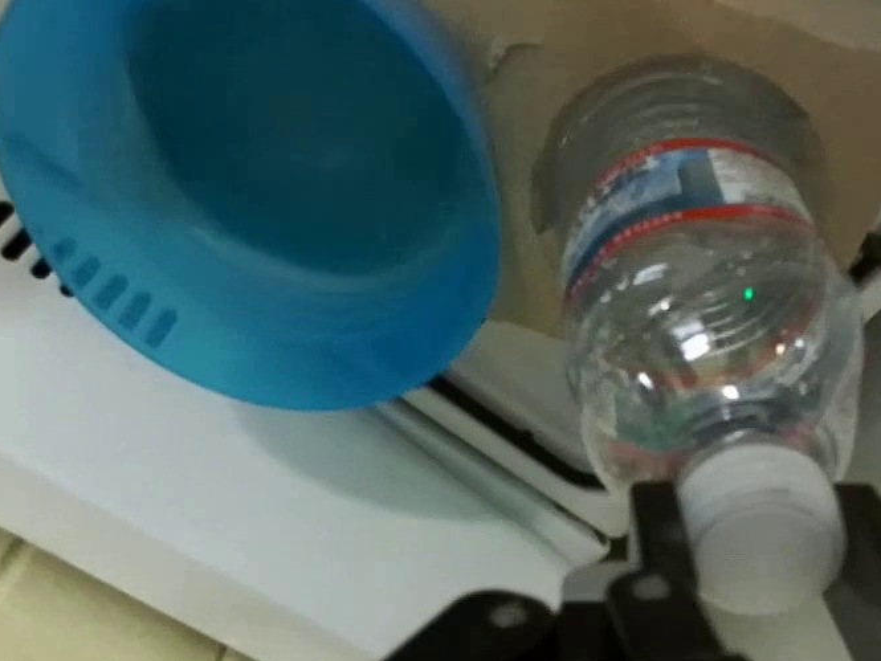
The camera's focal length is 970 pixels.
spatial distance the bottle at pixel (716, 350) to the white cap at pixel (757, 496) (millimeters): 36
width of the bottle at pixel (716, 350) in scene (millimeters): 58
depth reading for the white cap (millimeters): 152
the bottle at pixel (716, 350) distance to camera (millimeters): 178
